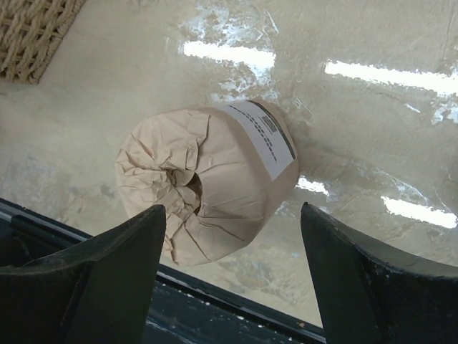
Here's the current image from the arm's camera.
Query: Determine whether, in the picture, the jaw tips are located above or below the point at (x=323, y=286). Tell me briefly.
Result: In the picture, the jaw tips are above the point at (x=323, y=286).
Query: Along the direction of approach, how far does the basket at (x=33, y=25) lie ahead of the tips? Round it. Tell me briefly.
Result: 0.22 m in the pointing direction.
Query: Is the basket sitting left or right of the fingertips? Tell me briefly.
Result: Left for the basket.
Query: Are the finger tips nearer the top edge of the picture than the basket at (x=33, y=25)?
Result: No.
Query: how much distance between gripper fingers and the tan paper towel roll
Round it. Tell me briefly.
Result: 0.03 m from the fingertips.
